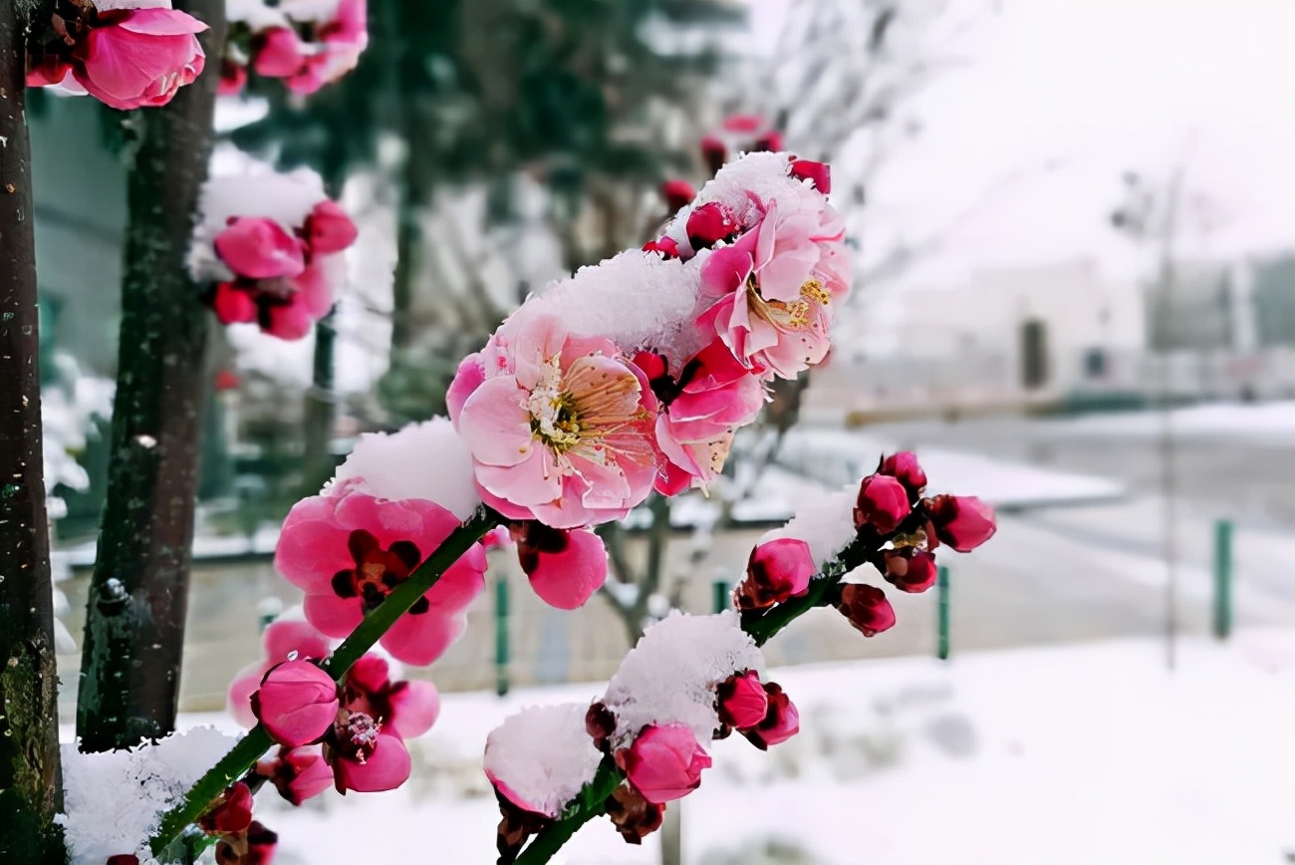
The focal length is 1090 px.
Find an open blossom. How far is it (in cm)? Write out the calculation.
Pixel: (556, 425)
Endpoints: (488, 345), (629, 510)
Apparent size = √((629 - 488)² + (510 - 345)²) = 217 px
True size ≈ 2.5 cm
Depth = focal length · true size / apparent size = 1090 · 2.5 / 217 = 12.6 cm
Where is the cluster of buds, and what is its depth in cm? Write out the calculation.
Pixel: (872, 541)
Endpoints: (737, 606), (978, 500)
Apparent size = √((978 - 737)² + (606 - 500)²) = 263 px
True size ≈ 3.6 cm
Depth = focal length · true size / apparent size = 1090 · 3.6 / 263 = 14.9 cm
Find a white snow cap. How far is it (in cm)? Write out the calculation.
Pixel: (678, 674)
Endpoints: (612, 737), (741, 628)
Apparent size = √((741 - 612)² + (737 - 628)²) = 169 px
True size ≈ 2.3 cm
Depth = focal length · true size / apparent size = 1090 · 2.3 / 169 = 14.8 cm
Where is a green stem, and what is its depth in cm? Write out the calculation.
Pixel: (332, 669)
Endpoints: (153, 847), (495, 513)
Apparent size = √((495 - 153)² + (847 - 513)²) = 478 px
True size ≈ 5.9 cm
Depth = focal length · true size / apparent size = 1090 · 5.9 / 478 = 13.5 cm
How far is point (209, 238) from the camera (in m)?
0.22
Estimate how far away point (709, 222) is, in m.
0.13
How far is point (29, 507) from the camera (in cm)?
14.6
